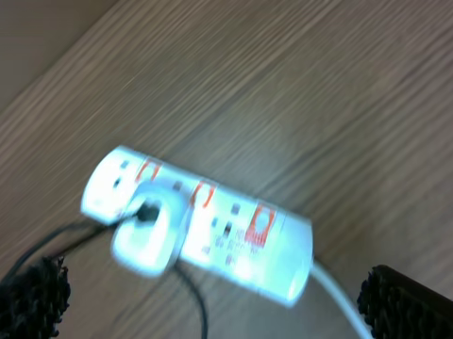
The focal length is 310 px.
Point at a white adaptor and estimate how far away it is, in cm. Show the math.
Position in the image: (221, 230)
Edges: (85, 191), (306, 278)
Span in pixels = sqrt((306 - 85)**2 + (278 - 191)**2) = 238 px
Actual span ~ 20.3 cm
Distance from the camera = focal length * actual span / span in pixels = 310 * 20.3 / 238 = 26.4 cm
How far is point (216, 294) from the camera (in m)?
0.269
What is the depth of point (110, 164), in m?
0.276
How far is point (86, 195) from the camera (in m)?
0.276
